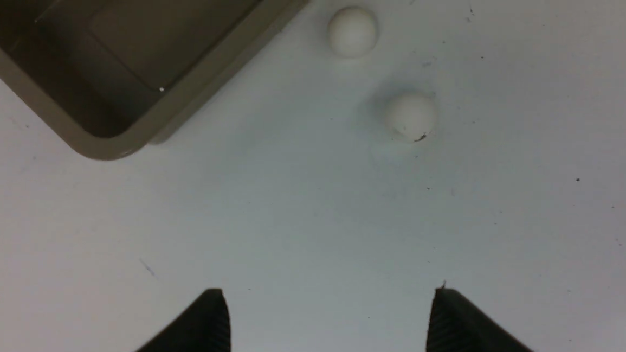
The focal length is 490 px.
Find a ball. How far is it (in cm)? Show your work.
Location: (353, 37)
Edge pixels: (327, 34), (377, 31)
Apparent size = sqrt((377 - 327)^2 + (34 - 31)^2) = 50 px
Physical size ≈ 4.0 cm
Distance = focal length * physical size / apparent size = 490 * 4.0 / 50 = 39.2 cm
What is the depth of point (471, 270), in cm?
38.4
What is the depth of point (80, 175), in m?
0.41
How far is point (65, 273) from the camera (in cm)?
39.1
